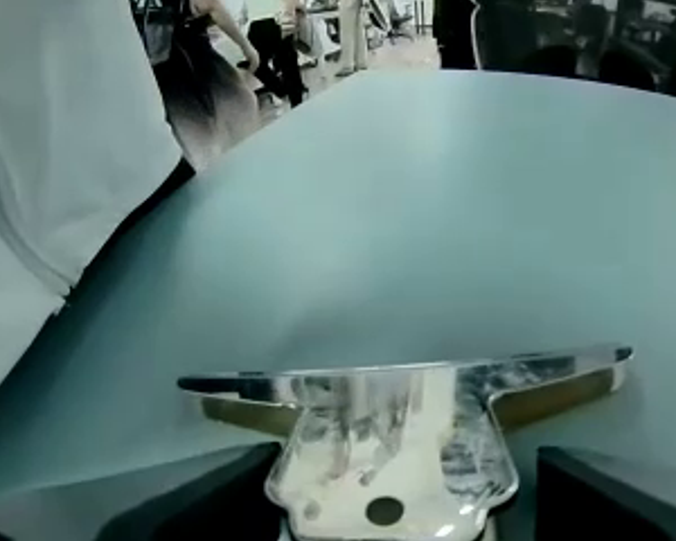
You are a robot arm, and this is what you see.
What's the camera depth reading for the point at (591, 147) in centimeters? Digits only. 23.7
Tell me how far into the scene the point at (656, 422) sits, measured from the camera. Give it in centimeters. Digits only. 8.4
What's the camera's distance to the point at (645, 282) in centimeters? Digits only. 12.9
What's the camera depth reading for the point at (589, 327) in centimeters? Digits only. 12.1
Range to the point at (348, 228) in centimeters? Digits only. 20.9
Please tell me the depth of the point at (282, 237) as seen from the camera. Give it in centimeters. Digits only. 21.6
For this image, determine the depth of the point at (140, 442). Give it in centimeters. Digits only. 13.0
